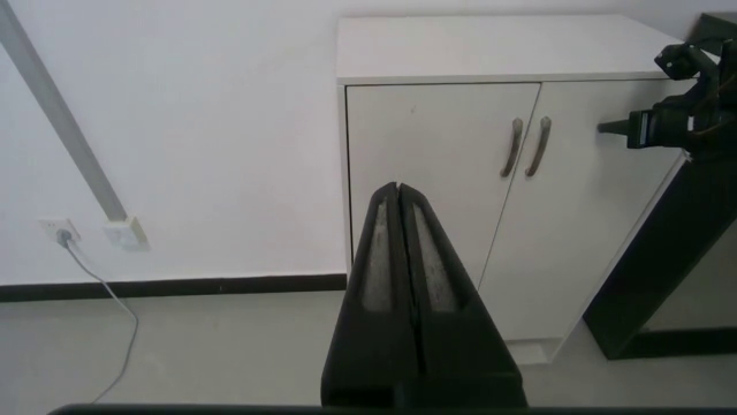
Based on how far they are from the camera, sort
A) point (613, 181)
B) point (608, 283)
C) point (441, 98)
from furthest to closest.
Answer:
1. point (608, 283)
2. point (613, 181)
3. point (441, 98)

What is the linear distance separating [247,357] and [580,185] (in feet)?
2.762

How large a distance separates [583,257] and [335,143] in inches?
20.18

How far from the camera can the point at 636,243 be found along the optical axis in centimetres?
80.3

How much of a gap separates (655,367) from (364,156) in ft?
3.245

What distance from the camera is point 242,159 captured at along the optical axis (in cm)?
80.5

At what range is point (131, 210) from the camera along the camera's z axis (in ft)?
2.890

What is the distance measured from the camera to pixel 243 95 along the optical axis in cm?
71.5

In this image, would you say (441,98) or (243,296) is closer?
(441,98)

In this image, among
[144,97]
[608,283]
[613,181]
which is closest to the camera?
[613,181]

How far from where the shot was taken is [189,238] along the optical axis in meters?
0.949

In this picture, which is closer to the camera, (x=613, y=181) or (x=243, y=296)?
(x=613, y=181)

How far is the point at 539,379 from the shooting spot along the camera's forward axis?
36.51 inches

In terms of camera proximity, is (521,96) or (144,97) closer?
(521,96)

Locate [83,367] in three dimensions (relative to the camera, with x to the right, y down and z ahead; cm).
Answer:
(-70.5, 38.6, 94.2)

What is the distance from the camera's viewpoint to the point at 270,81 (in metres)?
0.698

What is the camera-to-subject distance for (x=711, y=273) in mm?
740

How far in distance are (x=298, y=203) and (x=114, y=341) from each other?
62.5 cm

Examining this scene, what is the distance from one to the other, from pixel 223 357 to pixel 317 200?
47.2cm

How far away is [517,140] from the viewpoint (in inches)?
19.21

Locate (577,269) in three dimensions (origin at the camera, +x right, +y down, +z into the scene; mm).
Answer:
(384, 102, 683)

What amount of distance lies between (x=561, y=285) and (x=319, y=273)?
610 mm

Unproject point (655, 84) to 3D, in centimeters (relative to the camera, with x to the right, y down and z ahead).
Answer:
(35.2, -15.5, 45.5)
